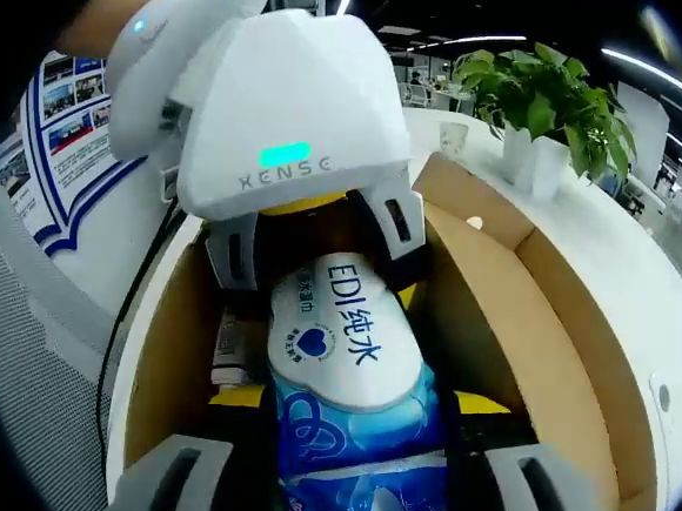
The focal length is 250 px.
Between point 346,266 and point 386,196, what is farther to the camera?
point 346,266

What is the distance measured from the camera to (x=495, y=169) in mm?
461

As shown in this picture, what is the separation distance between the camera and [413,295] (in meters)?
0.144

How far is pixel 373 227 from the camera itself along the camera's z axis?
0.127m

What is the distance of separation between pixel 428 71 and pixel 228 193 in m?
6.809

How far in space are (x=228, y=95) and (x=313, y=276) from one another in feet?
0.378

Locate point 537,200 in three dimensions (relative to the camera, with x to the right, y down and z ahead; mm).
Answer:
(371, -114, 356)

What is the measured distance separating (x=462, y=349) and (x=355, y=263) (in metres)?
0.080

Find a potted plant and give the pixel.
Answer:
[546, 108]

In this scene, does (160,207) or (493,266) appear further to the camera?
(160,207)

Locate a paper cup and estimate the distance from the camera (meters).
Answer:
[454,140], 0.471 meters

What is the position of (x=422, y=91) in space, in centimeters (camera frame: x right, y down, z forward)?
(176.7, -380.7, 453.7)

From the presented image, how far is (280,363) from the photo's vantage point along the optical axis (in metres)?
0.105

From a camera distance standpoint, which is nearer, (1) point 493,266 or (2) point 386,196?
(2) point 386,196

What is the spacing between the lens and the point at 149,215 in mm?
1510

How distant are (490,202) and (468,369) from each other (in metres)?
0.149

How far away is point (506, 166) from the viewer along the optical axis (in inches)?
16.03

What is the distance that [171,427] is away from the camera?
8.0 cm

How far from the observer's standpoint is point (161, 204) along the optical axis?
1.615m
